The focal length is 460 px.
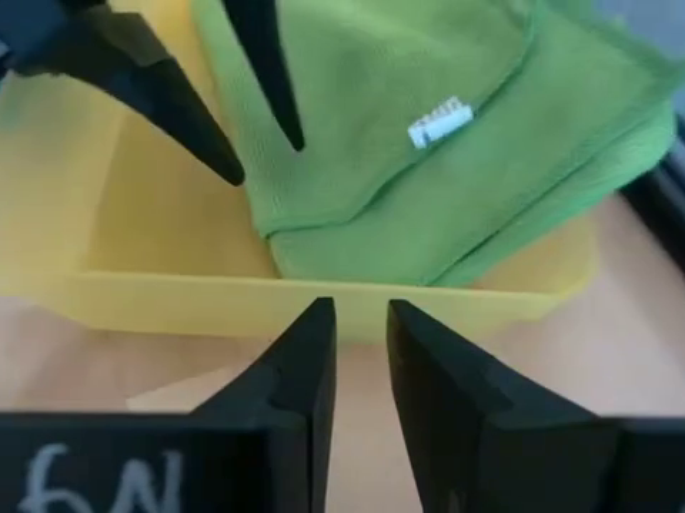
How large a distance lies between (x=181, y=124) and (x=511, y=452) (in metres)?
0.14

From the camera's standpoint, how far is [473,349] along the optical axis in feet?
0.27

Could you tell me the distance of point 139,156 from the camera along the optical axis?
21.7cm

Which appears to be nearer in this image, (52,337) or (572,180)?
(572,180)

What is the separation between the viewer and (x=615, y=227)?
0.23 m

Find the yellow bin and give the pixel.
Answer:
(287,302)

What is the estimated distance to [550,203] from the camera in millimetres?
144

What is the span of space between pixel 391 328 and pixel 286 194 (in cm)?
10.6

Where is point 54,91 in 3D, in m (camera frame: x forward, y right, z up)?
(0.186, -0.120, 0.069)

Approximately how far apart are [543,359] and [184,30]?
239 mm

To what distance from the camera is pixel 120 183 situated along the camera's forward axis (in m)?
0.21

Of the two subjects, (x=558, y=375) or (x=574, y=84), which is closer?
(x=574, y=84)

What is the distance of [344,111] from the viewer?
7.68 inches

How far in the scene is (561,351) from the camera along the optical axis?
19.2 cm

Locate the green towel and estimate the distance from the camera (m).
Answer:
(433,157), 0.174 m

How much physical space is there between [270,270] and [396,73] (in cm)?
9.6

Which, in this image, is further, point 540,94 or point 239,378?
point 540,94

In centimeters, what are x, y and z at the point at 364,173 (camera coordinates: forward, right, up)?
(18.4, 0.8, 3.3)

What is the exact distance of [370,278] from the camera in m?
0.17
